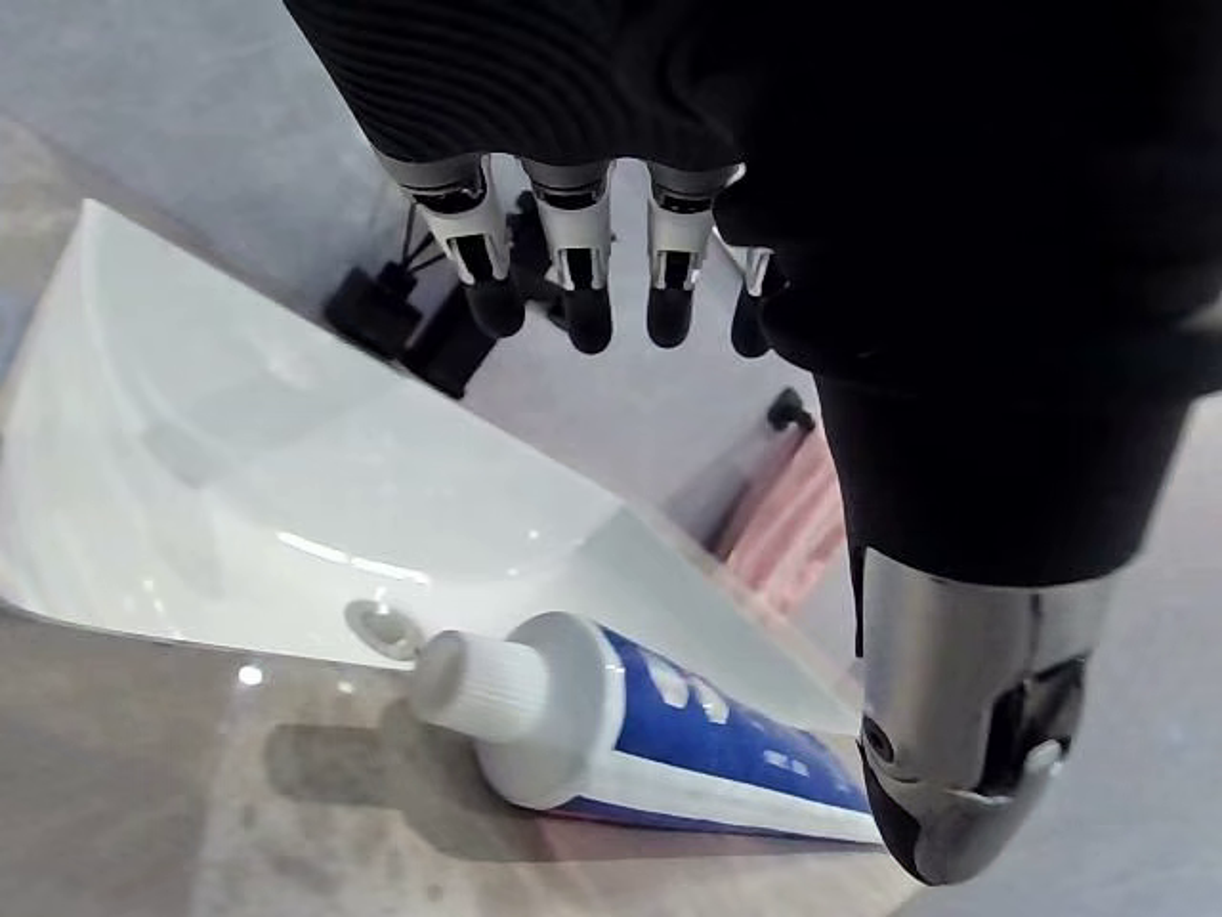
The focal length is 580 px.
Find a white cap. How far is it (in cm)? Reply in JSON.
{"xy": [478, 686], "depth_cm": 7.9}
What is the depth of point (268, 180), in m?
0.390
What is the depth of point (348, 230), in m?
0.432
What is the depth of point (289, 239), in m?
0.411
